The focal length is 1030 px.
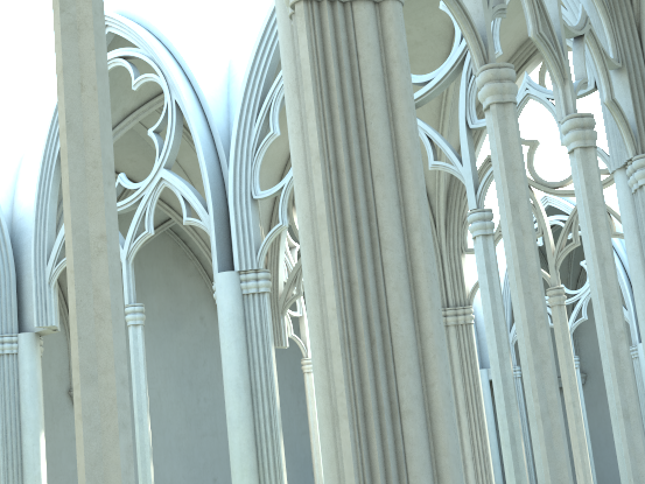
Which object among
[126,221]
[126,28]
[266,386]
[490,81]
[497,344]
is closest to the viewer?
[490,81]

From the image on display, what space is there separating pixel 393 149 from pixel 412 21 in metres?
9.46

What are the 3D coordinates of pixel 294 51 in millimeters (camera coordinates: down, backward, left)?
(-907, -4978, 134)

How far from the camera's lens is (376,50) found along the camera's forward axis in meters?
4.74

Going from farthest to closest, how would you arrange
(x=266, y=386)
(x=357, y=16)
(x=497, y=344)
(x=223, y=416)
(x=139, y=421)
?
(x=223, y=416) → (x=139, y=421) → (x=266, y=386) → (x=497, y=344) → (x=357, y=16)

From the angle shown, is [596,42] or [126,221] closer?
[596,42]

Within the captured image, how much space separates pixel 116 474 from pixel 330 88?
218 cm

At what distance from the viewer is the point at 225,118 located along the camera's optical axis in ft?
39.7

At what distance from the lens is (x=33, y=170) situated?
14.6 meters

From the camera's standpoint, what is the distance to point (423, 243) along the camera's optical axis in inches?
178

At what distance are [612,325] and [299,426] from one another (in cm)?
1815

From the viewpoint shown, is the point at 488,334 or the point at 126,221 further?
the point at 126,221

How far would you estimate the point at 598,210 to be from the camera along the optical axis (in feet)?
23.5

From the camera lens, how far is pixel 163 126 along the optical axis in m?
12.3

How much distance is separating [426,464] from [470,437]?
33.8 feet

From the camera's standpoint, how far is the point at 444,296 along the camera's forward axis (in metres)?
14.8

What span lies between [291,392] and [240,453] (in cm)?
1412

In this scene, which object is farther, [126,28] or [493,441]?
[493,441]

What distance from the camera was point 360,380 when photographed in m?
4.34

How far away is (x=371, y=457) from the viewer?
426 cm

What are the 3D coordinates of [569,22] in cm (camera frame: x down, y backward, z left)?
(-194, -927, -219)

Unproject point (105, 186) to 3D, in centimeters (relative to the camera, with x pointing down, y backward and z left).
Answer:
(-18, -335, 70)

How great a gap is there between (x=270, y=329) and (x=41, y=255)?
380cm
